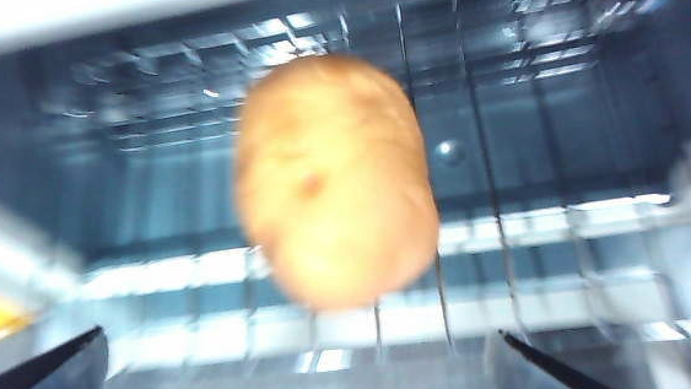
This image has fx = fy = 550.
Q1. My hand camera: how far up or down to the potato at pixel [335, 182] from my aim in centimetres? Tell me briefly.
A1. A correction of 2.8 cm up.

Q2. What is the remaining forward travel for the fingers to reach the potato at pixel [335, 182] in centimetres? Tell me briefly.
A2. Estimated 4.1 cm.

Q3. How far left/right must the TCP travel to sit in line with the potato at pixel [335, 182] in centimetres? Tell me briefly.
A3. I'd say 0.8 cm to the right.

